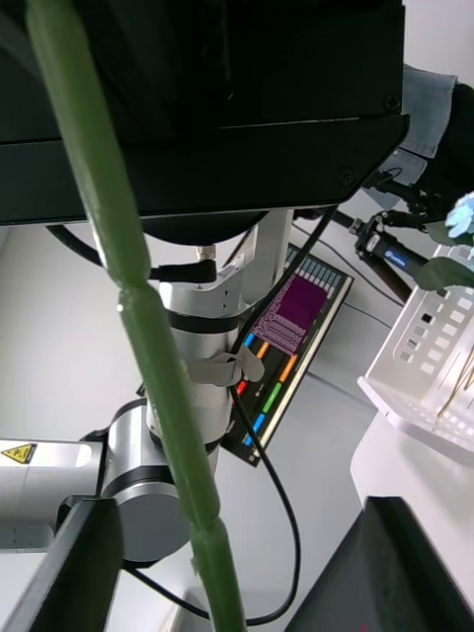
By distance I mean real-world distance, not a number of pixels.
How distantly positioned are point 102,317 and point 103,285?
0.187 m

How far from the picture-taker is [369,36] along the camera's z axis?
87mm

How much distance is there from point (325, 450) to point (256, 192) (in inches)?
95.70

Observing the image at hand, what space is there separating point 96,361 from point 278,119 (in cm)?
237.6

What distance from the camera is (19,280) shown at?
2.326 m

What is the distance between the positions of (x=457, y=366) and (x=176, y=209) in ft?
2.113

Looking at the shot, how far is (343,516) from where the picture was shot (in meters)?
2.359

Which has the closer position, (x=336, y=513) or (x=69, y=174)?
(x=69, y=174)

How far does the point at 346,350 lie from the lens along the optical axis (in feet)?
7.082

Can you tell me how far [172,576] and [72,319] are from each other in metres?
1.741

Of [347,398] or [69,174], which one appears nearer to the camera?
[69,174]

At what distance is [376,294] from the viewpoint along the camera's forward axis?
211.2cm

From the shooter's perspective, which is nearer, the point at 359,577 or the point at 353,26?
the point at 353,26

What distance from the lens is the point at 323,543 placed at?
2.397 metres

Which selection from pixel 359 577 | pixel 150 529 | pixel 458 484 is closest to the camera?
pixel 150 529

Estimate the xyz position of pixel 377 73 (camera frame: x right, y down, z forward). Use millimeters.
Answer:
(34, -56, 89)

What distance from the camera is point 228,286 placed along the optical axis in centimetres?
28.0

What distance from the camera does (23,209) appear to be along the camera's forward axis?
3.75 inches

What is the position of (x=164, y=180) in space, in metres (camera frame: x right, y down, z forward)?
(-0.016, -0.033, 0.093)

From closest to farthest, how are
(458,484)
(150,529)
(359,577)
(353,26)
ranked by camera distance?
(353,26), (150,529), (458,484), (359,577)

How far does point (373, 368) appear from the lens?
68.1 cm

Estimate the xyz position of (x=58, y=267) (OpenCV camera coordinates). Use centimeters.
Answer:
(-103.1, -29.9, 230.2)

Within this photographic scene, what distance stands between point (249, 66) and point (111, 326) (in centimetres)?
231.6
